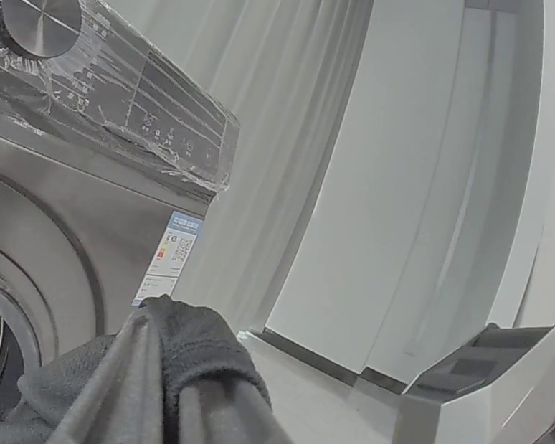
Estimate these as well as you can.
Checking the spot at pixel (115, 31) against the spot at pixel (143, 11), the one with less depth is the spot at pixel (115, 31).
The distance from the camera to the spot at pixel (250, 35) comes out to 1.26 m.
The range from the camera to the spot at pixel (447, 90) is 2.46 m.
